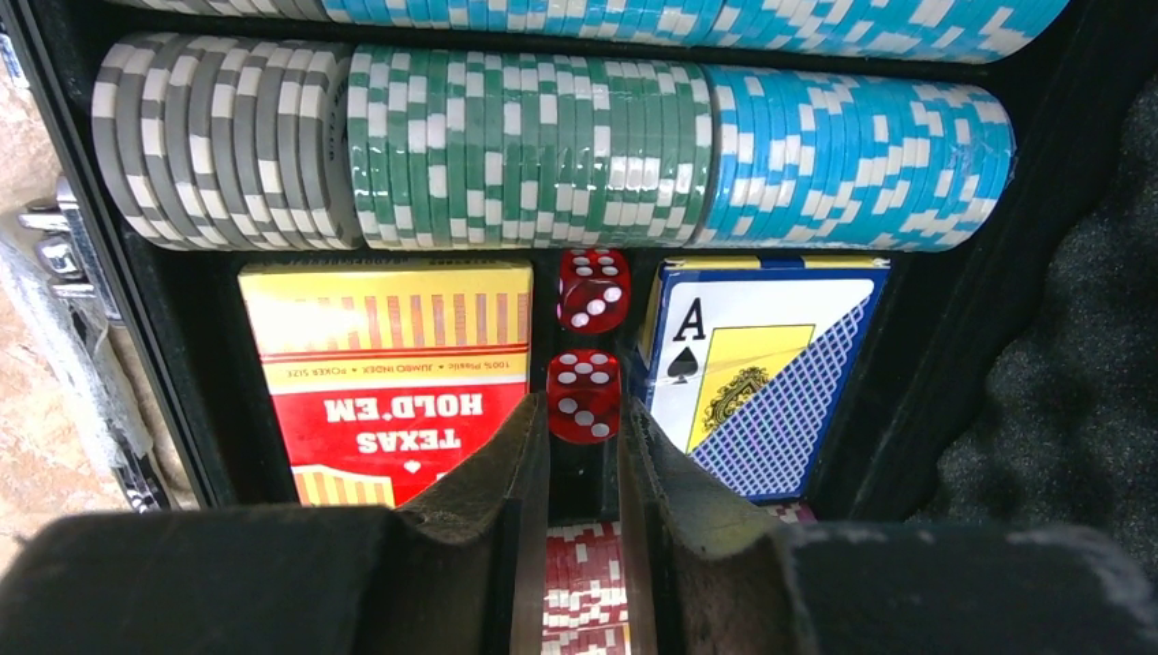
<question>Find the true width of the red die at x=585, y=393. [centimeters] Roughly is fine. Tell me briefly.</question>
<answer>2cm, roughly.</answer>
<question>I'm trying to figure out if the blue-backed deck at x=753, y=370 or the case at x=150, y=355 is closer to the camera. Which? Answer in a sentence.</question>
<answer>It looks like the case is nearer.</answer>
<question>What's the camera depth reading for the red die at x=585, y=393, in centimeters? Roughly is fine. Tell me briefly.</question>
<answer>14cm, roughly.</answer>
